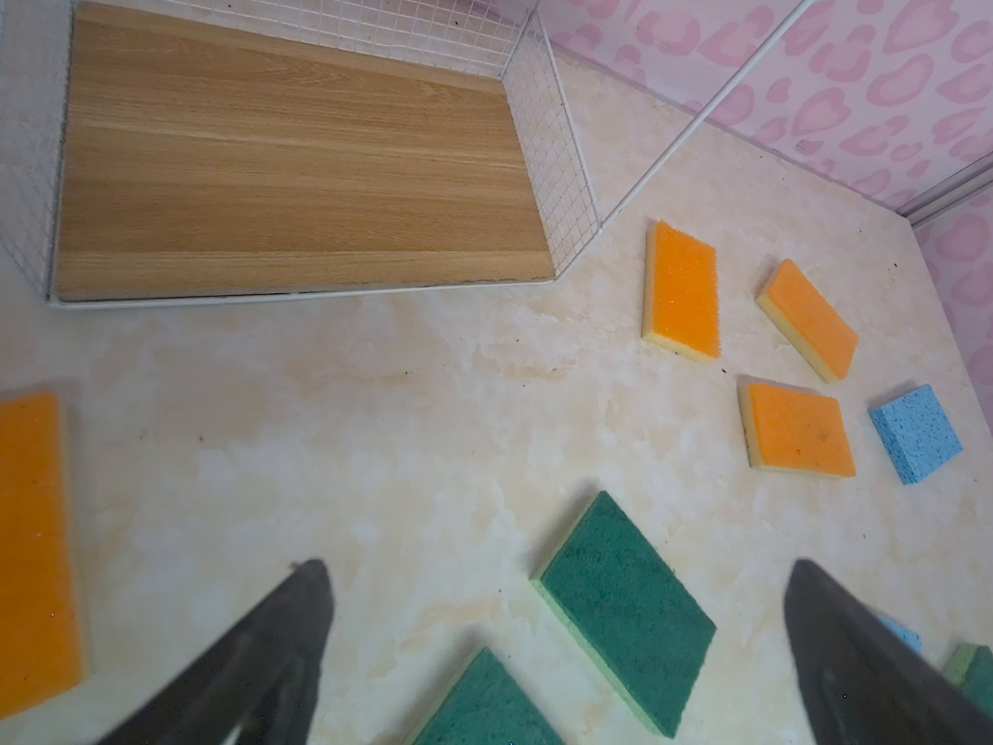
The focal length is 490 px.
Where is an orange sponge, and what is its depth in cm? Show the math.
Position in the image: (796, 306)
Opposite edges: (771, 279), (849, 368)
Span in pixels = sqrt((849 - 771)^2 + (368 - 279)^2) = 118 px
True span ≈ 11.9 cm
Depth = focal length * true span / span in pixels = 490 * 11.9 / 118 = 49.4 cm
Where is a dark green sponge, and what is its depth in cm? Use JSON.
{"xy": [487, 713], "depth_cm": 24.8}
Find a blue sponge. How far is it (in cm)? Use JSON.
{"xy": [912, 421], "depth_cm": 52.9}
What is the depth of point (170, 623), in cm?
22.1
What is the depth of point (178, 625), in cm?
22.2
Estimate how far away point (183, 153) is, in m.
0.291
